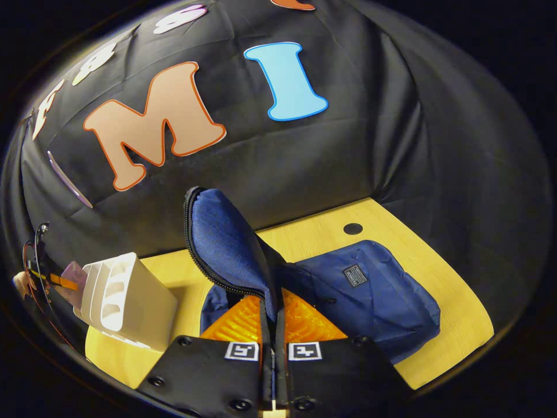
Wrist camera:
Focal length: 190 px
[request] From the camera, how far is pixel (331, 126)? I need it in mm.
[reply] 416 millimeters.
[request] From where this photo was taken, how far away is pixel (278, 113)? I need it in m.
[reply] 0.381 meters.
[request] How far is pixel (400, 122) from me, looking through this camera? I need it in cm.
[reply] 39.9 centimeters.
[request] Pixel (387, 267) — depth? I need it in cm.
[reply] 28.0 centimeters.
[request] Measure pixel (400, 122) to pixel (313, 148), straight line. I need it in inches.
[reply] 11.6 inches.
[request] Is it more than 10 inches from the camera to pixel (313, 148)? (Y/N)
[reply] Y.
